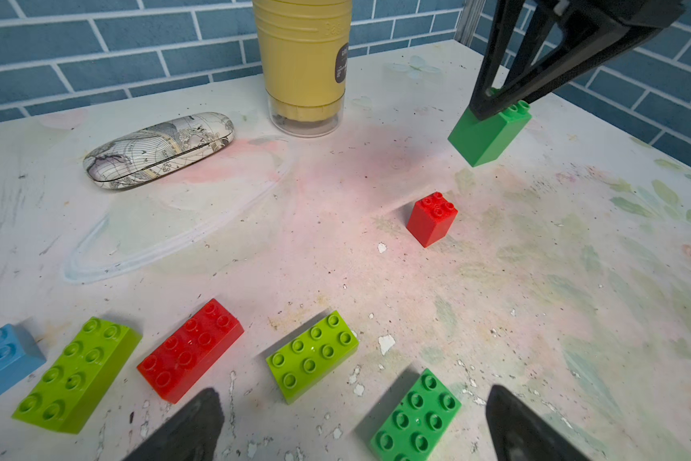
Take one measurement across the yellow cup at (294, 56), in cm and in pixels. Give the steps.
Real size ≈ 10.3 cm
Edge pixels: (261, 56), (347, 56)
Apparent size = 347 - 261 = 86 px
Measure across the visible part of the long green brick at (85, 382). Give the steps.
Real size ≈ 3.9 cm
Edge pixels: (55, 362), (104, 394)
Apparent size = sqrt((104 - 55)^2 + (394 - 362)^2) = 59 px
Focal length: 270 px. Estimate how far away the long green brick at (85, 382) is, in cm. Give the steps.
Depth = focal length * real size / apparent size = 270 * 3.9 / 59 = 17.8 cm
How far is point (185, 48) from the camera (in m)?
0.422
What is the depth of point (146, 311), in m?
0.230
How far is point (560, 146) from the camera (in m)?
0.438
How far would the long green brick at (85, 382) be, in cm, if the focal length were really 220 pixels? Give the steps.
Depth = focal length * real size / apparent size = 220 * 3.9 / 59 = 14.5 cm
